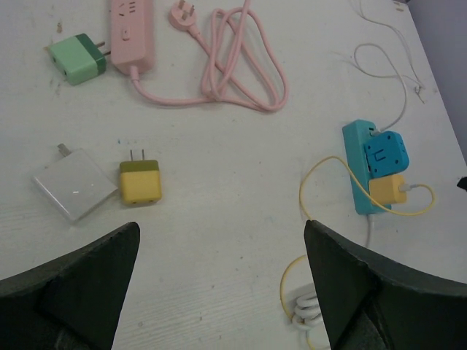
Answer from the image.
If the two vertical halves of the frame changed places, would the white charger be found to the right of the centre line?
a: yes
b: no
a
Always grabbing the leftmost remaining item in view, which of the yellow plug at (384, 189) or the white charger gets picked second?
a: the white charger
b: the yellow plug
b
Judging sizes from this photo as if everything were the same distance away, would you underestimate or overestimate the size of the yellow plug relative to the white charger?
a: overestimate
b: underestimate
b
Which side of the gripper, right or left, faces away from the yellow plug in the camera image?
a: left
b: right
a
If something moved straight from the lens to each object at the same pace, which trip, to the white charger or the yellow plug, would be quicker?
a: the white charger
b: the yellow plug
a
